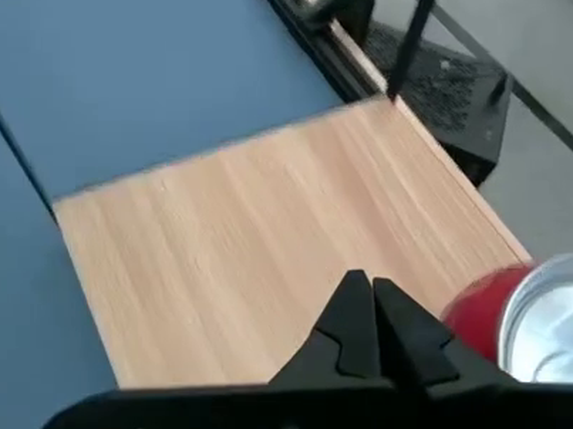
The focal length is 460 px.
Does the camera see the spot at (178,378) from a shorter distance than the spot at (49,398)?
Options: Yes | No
Yes
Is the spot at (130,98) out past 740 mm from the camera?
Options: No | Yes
No
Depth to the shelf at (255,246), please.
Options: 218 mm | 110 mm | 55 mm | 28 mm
218 mm
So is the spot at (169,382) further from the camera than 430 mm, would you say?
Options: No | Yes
No
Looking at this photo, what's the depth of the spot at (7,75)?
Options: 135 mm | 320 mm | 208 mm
320 mm
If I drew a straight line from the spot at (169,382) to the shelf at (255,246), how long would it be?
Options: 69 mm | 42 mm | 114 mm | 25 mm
69 mm
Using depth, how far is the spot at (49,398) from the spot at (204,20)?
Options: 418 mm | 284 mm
284 mm
